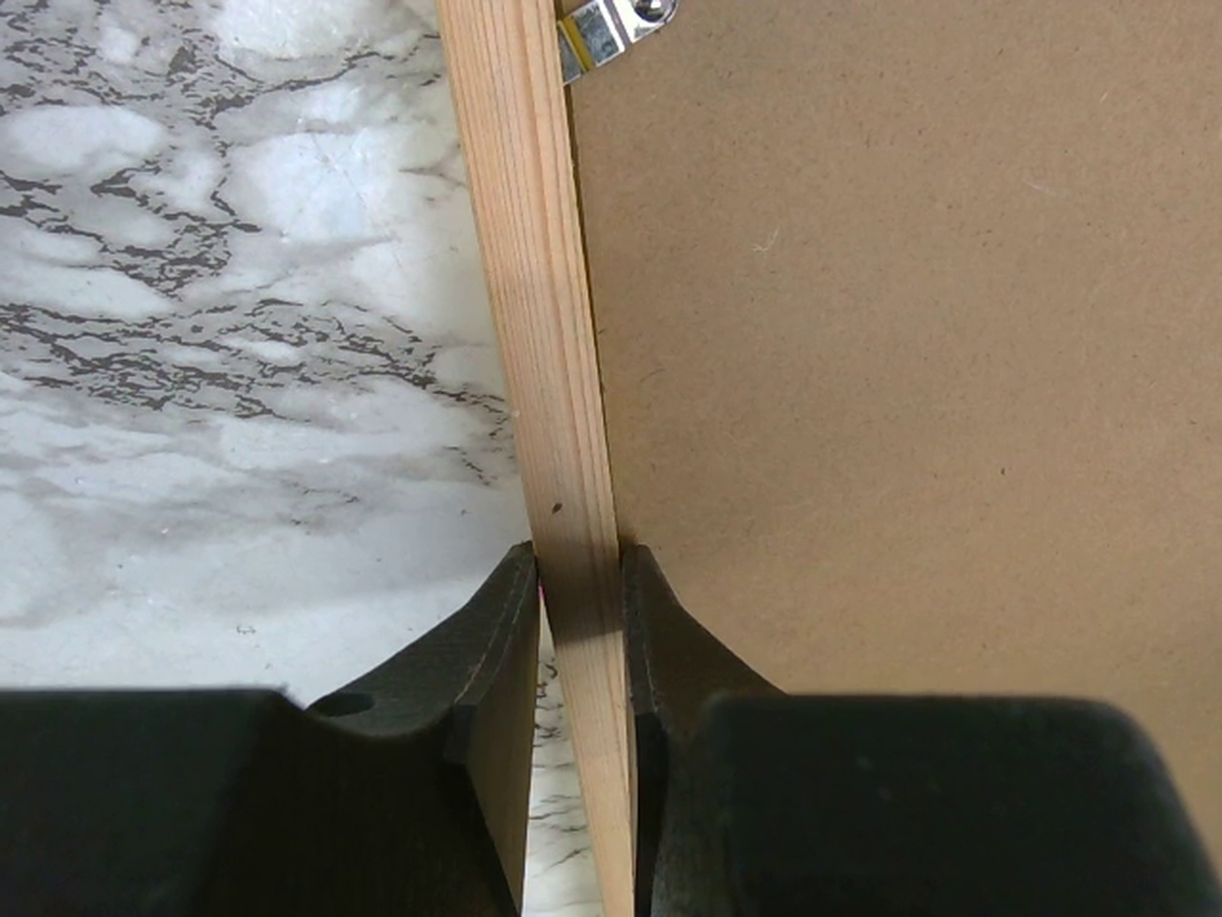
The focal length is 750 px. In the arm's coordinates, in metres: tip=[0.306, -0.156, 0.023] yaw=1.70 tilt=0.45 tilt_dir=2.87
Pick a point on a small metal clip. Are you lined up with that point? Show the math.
Small metal clip: at (600, 29)
Where the gripper would land: (578, 544)
Offset right in the image ≈ 0.005 m
Offset up in the image ≈ 0.092 m
Image right, in the arm's axes = (cos(yaw), sin(yaw)) = (cos(1.70), sin(1.70)) = (-0.129, 0.992)
Image up, in the arm's axes = (-sin(yaw), cos(yaw)) = (-0.992, -0.129)
Move = offset right × image right + offset up × image up = 0.005 × (-0.129, 0.992) + 0.092 × (-0.992, -0.129) = (-0.092, -0.007) m
New position = tip + move = (0.306, -0.156) + (-0.092, -0.007) = (0.214, -0.163) m
Distance to move = √((-0.092)² + (-0.007)²) = 0.092 m
Lined up (within 0.02 m)? 0.092 ≥ 0.02, so no
